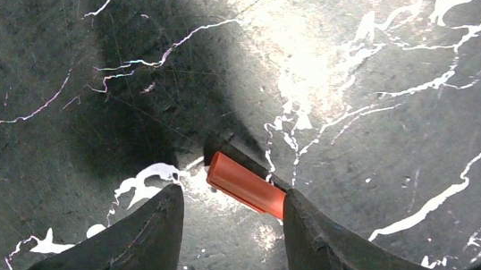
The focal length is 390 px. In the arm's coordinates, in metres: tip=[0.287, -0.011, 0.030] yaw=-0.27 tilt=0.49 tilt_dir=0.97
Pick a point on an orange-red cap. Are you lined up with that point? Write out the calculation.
Orange-red cap: pixel (232, 178)
Going straight down, the gripper lands at: (228, 188)
Gap right in the picture ≈ 0.001 m
Gap up in the picture ≈ 0.003 m
Picture right, in the arm's axes = (cos(yaw), sin(yaw)) = (cos(-0.27), sin(-0.27)) = (0.964, -0.267)
Picture up, in the arm's axes = (-sin(yaw), cos(yaw)) = (0.267, 0.964)
Move = gap right × picture right + gap up × picture up = 0.001 × (0.964, -0.267) + 0.003 × (0.267, 0.964) = (0.002, 0.003) m
Target = tip + move = (0.287, -0.011) + (0.002, 0.003) = (0.289, -0.008) m
Distance to move = √(0.002² + 0.003²) = 0.004 m
Lined up (within 0.02 m)? 0.004 < 0.02, so yes
